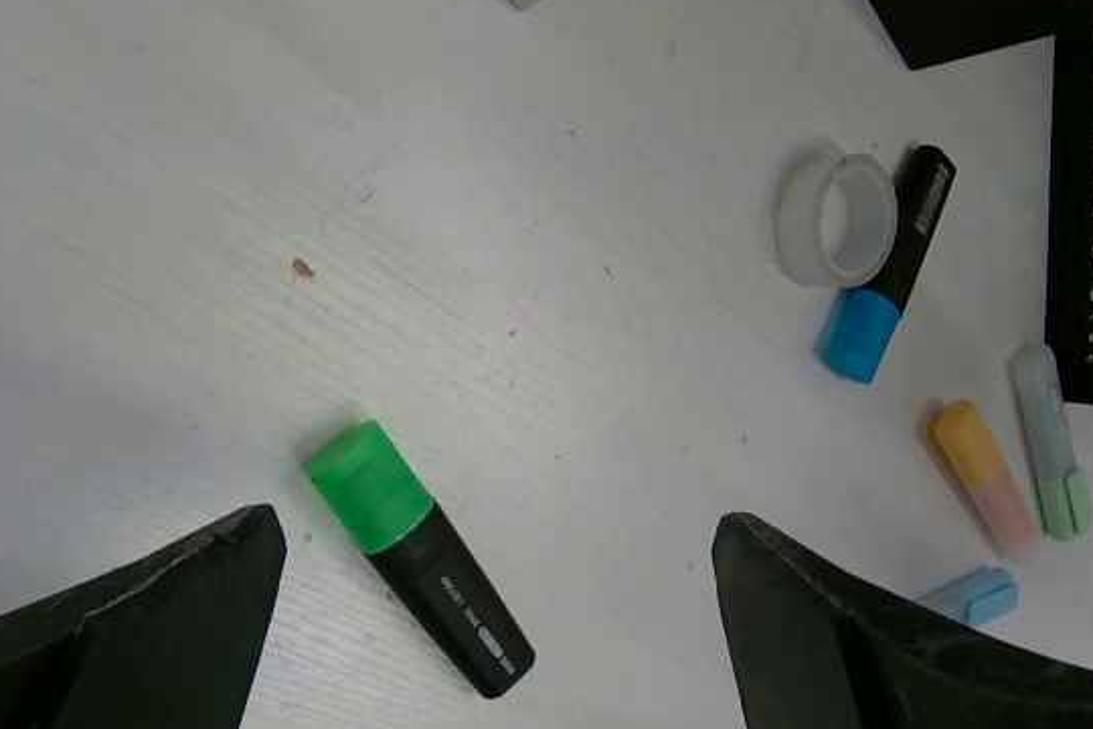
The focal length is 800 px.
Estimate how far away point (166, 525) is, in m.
0.221
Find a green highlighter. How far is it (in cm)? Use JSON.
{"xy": [361, 474], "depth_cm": 22.9}
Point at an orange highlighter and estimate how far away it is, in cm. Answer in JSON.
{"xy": [958, 430], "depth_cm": 36.4}
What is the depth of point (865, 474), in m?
0.362
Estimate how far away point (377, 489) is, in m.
0.232
